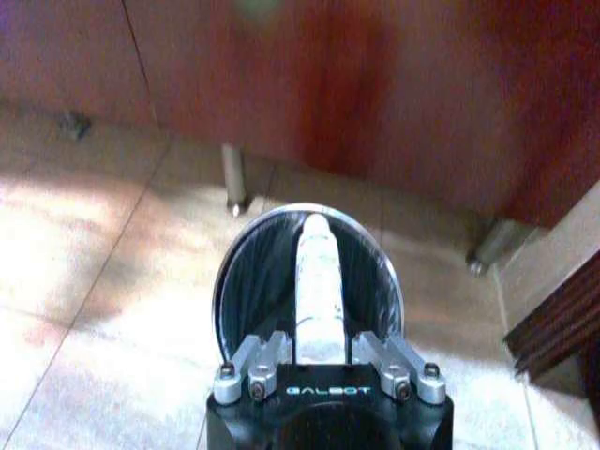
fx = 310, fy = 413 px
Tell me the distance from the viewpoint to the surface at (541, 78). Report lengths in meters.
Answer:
Approximately 0.418 m.
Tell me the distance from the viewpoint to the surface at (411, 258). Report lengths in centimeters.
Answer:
Approximately 74.7 cm.
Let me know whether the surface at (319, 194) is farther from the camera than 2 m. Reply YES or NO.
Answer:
NO.
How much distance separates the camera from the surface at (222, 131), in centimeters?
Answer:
Approximately 58.8 cm.
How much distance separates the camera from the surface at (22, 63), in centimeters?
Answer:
Approximately 57.6 cm.
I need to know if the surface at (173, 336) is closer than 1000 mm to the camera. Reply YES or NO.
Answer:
YES.
